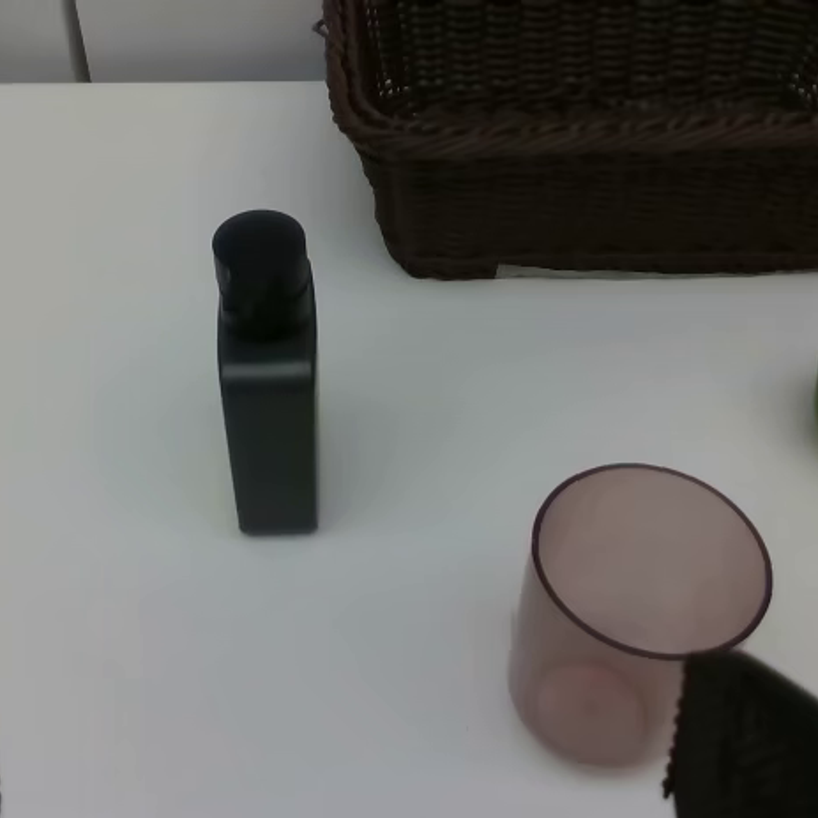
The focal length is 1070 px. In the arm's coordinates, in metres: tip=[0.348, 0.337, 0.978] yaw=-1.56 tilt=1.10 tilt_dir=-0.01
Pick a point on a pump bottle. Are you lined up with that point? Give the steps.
Pump bottle: at (264, 398)
Going straight down, the gripper lands: below the image
Gap right in the image ≈ -0.008 m
Gap up in the image ≈ 0.182 m
Image right, in the arm's axes = (cos(yaw), sin(yaw)) = (cos(-1.56), sin(-1.56)) = (0.011, -1.000)
Image up, in the arm's axes = (-sin(yaw), cos(yaw)) = (1.000, 0.011)
Move = gap right · image right + gap up · image up = -0.008 · (0.011, -1.000) + 0.182 · (1.000, 0.011) = (0.182, 0.010) m
Target = tip + move = (0.348, 0.337) + (0.182, 0.010) = (0.530, 0.347) m
Distance to move = √(0.182² + 0.010²) = 0.182 m
Lined up (within 0.02 m)? 0.182 ≥ 0.02, so no
